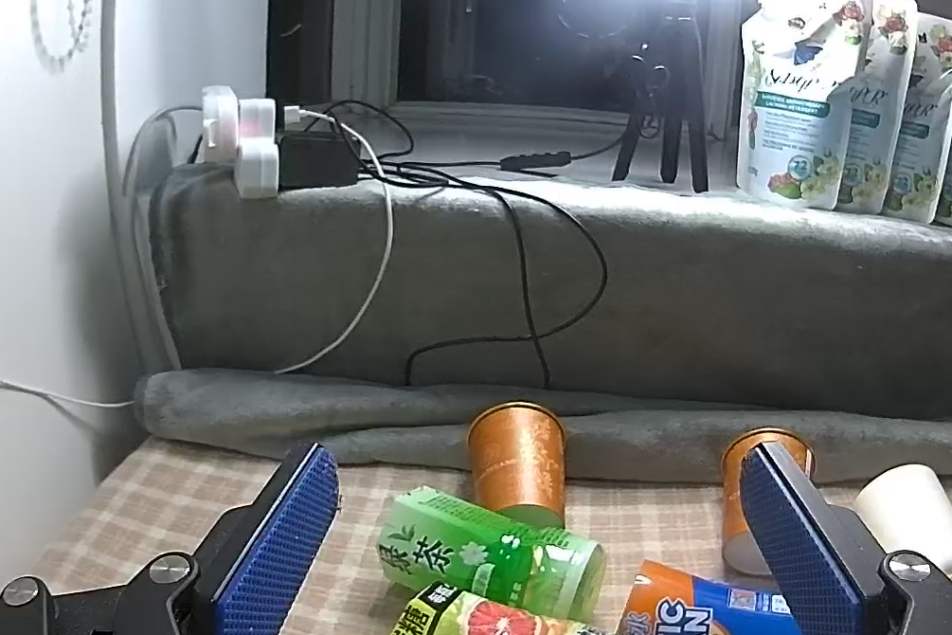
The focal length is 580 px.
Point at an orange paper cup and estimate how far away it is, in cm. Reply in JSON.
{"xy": [515, 444], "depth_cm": 37.7}
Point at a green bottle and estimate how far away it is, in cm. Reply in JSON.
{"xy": [437, 538], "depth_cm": 30.0}
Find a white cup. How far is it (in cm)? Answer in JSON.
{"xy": [906, 509], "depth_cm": 30.6}
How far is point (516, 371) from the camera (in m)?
0.459
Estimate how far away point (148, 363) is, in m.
0.480
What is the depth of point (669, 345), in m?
0.448
